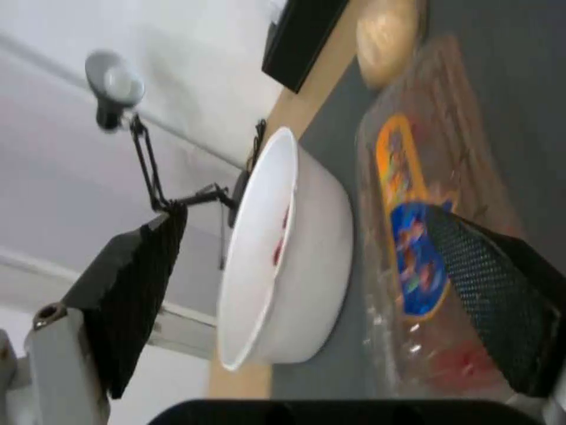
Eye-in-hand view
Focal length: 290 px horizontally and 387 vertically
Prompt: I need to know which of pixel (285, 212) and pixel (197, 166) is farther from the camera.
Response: pixel (197, 166)

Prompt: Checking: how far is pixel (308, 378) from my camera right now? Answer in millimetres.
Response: 348

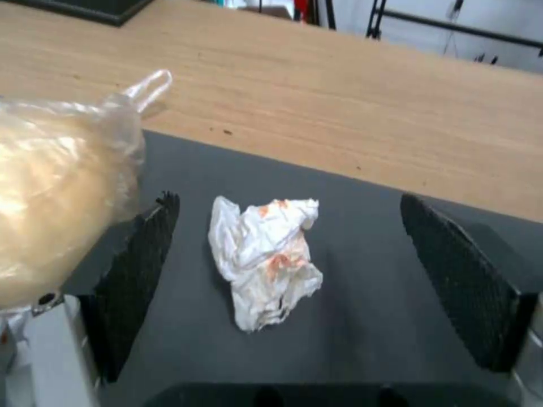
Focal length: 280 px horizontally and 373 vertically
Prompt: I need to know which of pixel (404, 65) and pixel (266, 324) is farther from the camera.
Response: pixel (404, 65)

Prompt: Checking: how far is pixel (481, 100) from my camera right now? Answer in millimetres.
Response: 336

